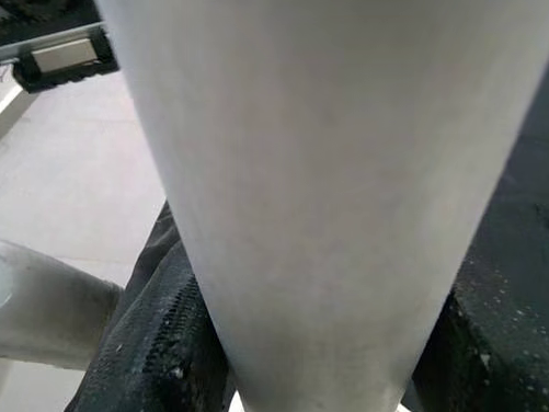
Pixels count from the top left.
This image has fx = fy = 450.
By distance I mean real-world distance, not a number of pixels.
Q: Tell me how far it is between the point at (251, 58) and the point at (36, 263).
A: approx. 402 mm
Q: I need the actual distance from the point at (43, 46) to the point at (447, 319), not the on-screen one.
A: approx. 126 mm
Q: From the point at (365, 20), how far is the point at (21, 33)?
A: approx. 124 mm
